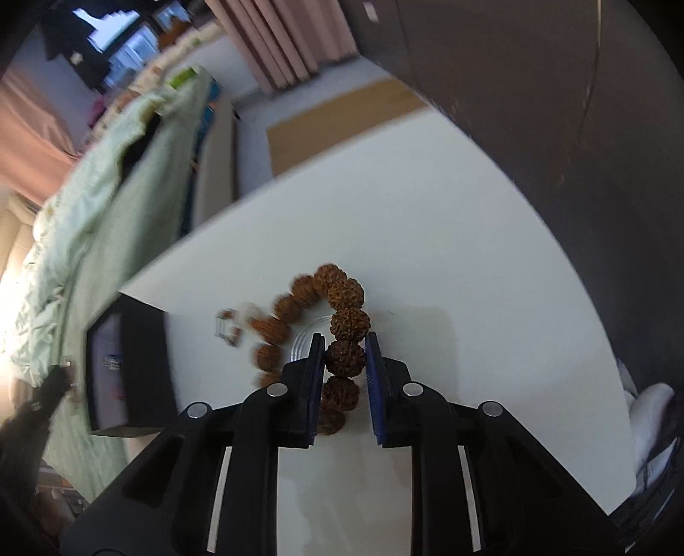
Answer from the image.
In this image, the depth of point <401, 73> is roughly 908 mm.
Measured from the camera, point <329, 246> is 183 mm away.
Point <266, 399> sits 75 mm from the camera.
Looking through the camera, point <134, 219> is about 368 mm away.
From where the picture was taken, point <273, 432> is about 65 mm away.
